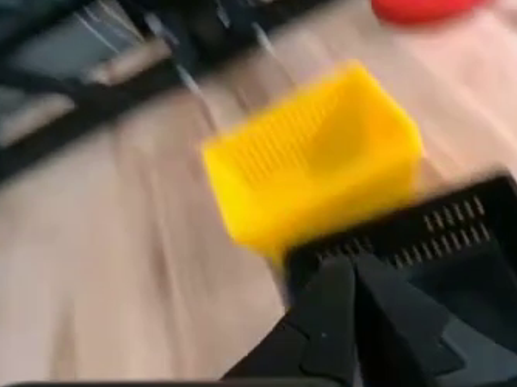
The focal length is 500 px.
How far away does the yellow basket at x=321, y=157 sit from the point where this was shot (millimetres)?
449 mm
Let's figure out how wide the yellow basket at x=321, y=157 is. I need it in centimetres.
15 cm
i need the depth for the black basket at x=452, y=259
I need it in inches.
14 in
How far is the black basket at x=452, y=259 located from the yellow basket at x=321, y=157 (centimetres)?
15 cm
